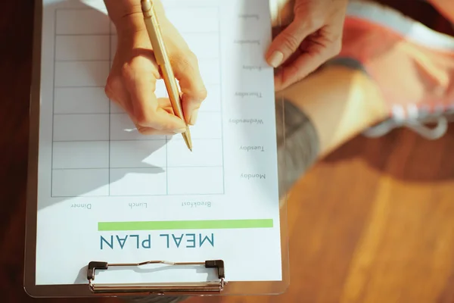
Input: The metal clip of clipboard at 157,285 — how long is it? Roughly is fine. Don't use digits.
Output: One hundred sixteen millimetres
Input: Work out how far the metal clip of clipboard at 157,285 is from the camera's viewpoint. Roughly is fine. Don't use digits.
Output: Five hundred forty-seven millimetres
